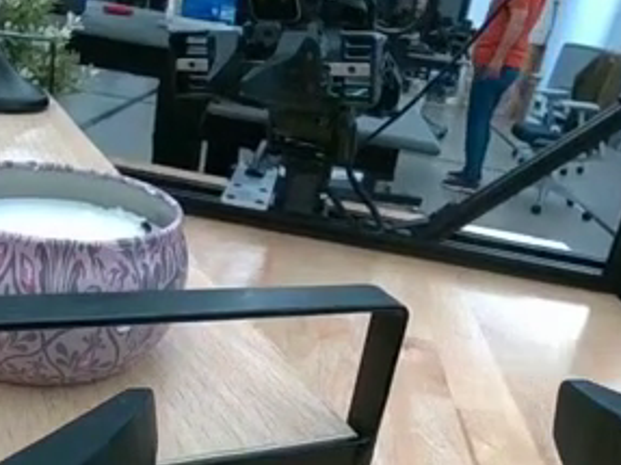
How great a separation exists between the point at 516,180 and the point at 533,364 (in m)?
0.253

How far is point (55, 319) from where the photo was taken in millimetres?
110

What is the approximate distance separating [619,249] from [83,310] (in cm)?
76.8

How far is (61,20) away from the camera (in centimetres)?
67.1

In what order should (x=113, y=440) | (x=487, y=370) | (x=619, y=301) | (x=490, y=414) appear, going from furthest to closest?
(x=619, y=301) → (x=487, y=370) → (x=490, y=414) → (x=113, y=440)

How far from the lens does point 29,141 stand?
1.125 feet

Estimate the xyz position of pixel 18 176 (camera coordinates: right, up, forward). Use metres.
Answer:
(-0.076, 0.014, 0.181)

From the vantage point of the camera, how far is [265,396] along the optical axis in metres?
0.163

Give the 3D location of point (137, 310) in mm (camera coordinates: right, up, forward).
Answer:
(-30, -13, 118)

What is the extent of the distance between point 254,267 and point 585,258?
1.372 feet

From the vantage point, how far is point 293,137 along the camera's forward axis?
73.3 cm

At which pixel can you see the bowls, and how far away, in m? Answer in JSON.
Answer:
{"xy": [42, 260], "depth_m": 0.132}

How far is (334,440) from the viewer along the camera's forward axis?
152 millimetres

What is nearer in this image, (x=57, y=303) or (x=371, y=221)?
(x=57, y=303)

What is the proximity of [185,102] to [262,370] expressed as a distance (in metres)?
0.962

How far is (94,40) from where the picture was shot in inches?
42.28

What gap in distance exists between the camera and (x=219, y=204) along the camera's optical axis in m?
0.759

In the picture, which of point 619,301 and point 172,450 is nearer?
point 172,450
